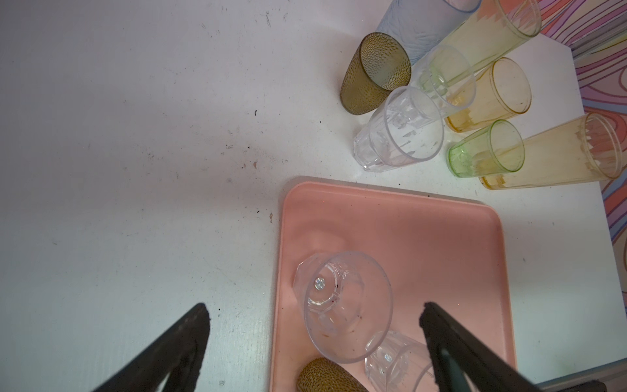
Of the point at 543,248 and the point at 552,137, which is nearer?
the point at 552,137

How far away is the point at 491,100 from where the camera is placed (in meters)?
0.31

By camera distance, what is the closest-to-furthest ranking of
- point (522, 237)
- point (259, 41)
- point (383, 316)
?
point (383, 316)
point (259, 41)
point (522, 237)

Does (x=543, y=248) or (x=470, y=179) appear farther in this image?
(x=543, y=248)

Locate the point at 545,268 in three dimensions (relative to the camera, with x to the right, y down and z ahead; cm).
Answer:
(43.4, 13.4, 41.5)

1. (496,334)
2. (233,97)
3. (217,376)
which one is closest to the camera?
(217,376)

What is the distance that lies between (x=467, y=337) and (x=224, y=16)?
38.0 cm

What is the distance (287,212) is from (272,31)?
9.35 inches

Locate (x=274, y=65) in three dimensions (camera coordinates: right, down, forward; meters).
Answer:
(-0.056, -0.163, 0.301)

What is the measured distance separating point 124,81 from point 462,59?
416 millimetres

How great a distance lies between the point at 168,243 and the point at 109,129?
0.416 feet

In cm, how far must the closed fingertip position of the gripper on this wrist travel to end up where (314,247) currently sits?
18.3

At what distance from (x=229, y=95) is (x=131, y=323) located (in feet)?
0.82

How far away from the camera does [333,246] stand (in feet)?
0.93

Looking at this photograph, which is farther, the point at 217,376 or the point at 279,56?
the point at 279,56

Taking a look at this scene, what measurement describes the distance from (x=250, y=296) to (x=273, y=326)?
0.134 feet

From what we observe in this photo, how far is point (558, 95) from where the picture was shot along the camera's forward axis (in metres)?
0.53

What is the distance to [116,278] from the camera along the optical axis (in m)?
0.21

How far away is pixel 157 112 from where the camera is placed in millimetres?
246

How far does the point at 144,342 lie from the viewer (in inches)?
8.31

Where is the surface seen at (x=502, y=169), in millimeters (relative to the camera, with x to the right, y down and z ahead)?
(260, -30, 306)

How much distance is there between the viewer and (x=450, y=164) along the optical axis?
371 millimetres

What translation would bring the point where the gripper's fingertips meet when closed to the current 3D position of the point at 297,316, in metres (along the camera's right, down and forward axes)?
(-0.020, 0.085, 0.163)

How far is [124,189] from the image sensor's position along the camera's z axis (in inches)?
8.87

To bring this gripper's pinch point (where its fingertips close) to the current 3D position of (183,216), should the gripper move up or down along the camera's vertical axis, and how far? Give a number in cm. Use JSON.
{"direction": "up", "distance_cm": 2.7}

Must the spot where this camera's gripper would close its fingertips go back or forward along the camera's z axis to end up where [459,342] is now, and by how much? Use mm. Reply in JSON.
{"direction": "back", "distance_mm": 26}

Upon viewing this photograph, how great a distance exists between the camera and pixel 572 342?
40.7 cm
